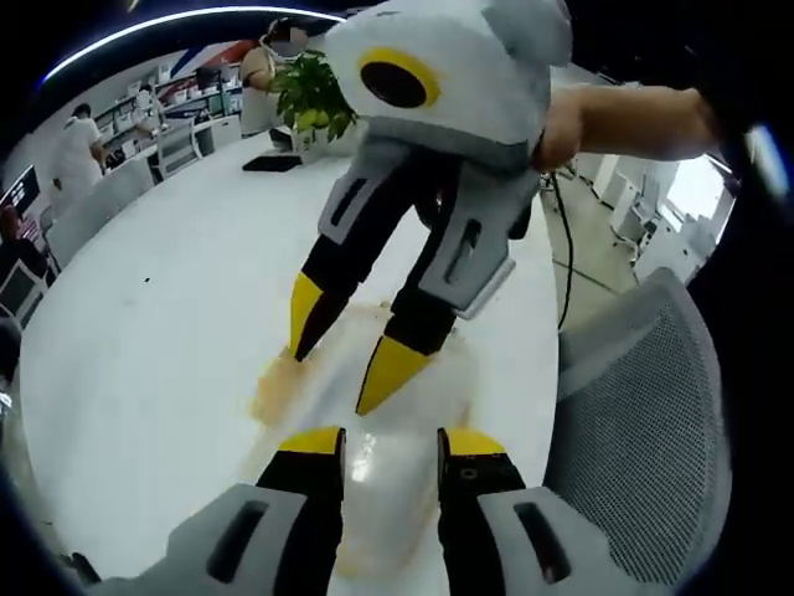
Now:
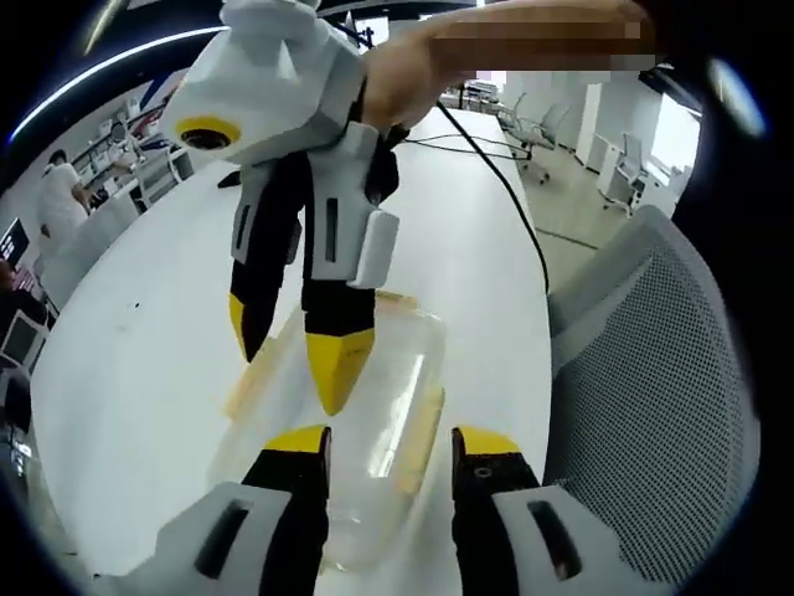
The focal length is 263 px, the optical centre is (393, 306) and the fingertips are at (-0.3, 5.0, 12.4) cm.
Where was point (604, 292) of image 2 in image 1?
[612, 337]
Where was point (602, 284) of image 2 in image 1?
[612, 331]
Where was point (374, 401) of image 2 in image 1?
[402, 412]
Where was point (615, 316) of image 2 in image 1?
[620, 362]
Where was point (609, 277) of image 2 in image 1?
[620, 326]
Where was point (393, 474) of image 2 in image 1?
[414, 483]
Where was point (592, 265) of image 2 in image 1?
[607, 311]
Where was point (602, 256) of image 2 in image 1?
[617, 305]
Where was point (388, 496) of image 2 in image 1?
[409, 502]
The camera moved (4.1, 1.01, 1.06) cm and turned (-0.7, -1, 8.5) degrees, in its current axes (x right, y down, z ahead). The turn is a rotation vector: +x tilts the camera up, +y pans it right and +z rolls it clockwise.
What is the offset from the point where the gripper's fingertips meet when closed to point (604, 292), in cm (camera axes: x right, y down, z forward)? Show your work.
Match in image 1: (612, 337)
Lens distortion: too large to triangulate
Estimated depth: about 20.6 cm
Right of the camera: about 21.8 cm
Down from the camera: about -1.5 cm
From the fingertips = (right, down, depth) - fingertips = (21.8, -1.5, 20.6) - (-0.3, 5.0, 12.4) = (22.1, -6.5, 8.2) cm
Is that point where the fingertips would close? no
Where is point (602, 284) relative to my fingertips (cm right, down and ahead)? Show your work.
Match in image 1: (612, 331)
Lens distortion: too large to triangulate
Estimated depth: about 20.8 cm
Right of the camera: about 21.7 cm
Down from the camera: about -2.2 cm
From the fingertips = (right, down, depth) - fingertips = (21.7, -2.2, 20.8) - (-0.3, 5.0, 12.4) = (22.0, -7.2, 8.4) cm
Is that point where the fingertips would close? no
